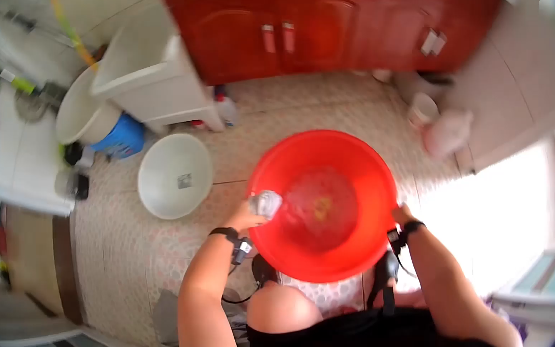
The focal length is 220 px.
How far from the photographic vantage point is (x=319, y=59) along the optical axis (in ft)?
1.93

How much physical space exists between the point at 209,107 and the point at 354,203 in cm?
65.0

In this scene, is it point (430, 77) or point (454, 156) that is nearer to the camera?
point (430, 77)

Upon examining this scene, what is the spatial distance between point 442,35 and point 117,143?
1.30m

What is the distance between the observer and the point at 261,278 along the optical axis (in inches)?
28.25

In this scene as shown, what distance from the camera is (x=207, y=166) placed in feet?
2.51

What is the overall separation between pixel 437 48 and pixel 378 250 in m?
0.66

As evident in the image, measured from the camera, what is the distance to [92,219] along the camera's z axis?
0.85m

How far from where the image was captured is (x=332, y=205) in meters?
0.79

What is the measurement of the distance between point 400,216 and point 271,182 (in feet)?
1.41

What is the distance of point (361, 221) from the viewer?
0.72m

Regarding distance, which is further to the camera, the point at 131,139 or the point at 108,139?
the point at 131,139

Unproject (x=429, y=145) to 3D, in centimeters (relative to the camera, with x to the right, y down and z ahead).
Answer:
(71.6, -12.2, 84.2)

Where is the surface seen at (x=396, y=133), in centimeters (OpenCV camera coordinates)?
(53.5, -17.0, 86.5)

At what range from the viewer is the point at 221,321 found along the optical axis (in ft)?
0.92

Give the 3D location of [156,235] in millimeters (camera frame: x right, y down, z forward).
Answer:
(-522, 277, 817)

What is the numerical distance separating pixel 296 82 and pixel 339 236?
0.71m

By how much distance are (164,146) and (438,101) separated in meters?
1.23

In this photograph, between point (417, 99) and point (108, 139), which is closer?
point (108, 139)

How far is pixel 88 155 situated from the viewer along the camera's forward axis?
2.838ft

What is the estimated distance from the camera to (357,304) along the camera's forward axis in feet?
2.25
